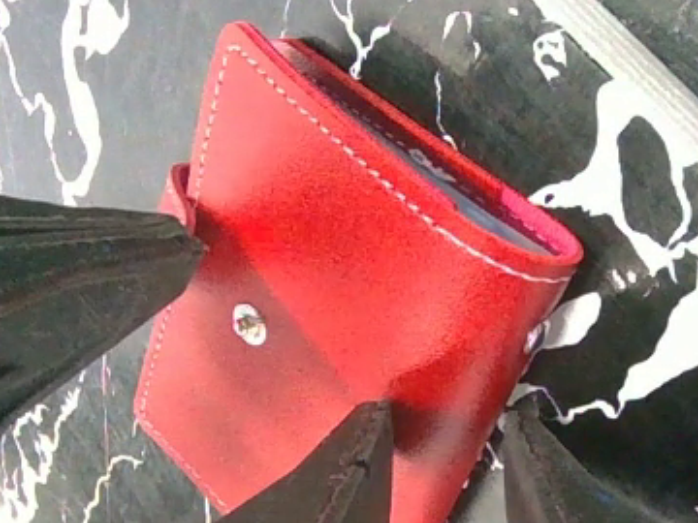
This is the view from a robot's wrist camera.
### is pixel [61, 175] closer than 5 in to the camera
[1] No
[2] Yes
[1] No

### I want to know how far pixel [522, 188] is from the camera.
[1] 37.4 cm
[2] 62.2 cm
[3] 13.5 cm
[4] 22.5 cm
[3] 13.5 cm

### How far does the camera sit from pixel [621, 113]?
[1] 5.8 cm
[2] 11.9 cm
[2] 11.9 cm

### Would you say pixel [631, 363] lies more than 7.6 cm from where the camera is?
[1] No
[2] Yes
[2] Yes

